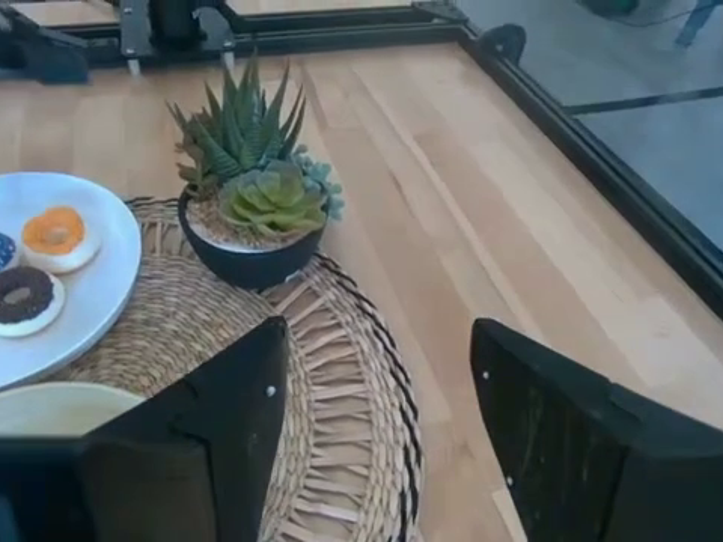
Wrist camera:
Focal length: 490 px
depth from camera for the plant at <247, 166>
32.5 cm
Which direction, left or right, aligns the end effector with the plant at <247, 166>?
Left
